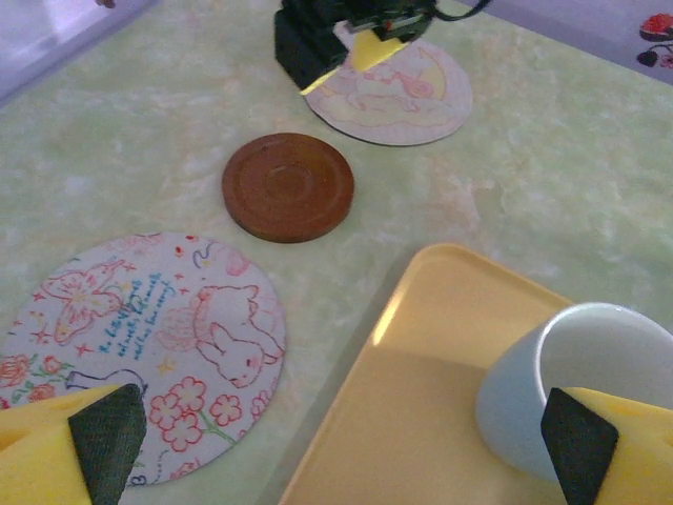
Query: The printed bunny coaster at pixel (164, 312) left of the jaws?
A. No
B. Yes
Result: B
Query: If the gripper's fingertips can go 50 cm, is the brown round coaster at pixel (288, 184) too far away to reach in a straight line?
A. Yes
B. No
Result: B
Query: Is the brown round coaster at pixel (288, 184) located up or down from the printed bunny coaster at pixel (164, 312), as seen in the picture?
A. down
B. up
Result: B
